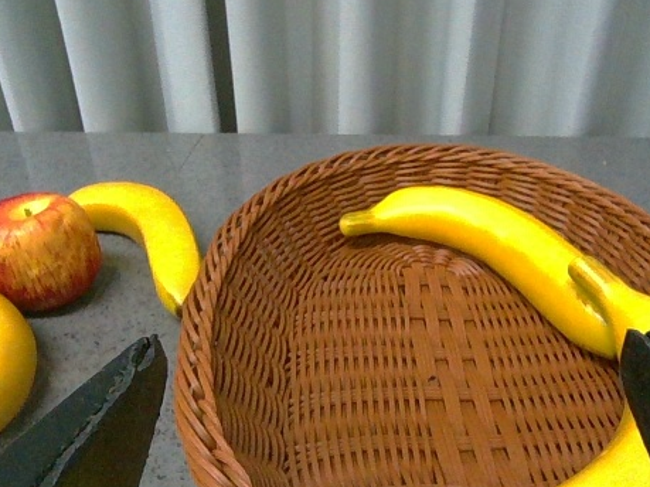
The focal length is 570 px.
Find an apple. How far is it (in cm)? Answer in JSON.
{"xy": [33, 241], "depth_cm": 33.0}
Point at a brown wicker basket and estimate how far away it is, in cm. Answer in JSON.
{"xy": [378, 398], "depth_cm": 28.0}
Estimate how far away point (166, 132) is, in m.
0.660
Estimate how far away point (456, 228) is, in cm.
37.0
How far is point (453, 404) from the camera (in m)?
0.278
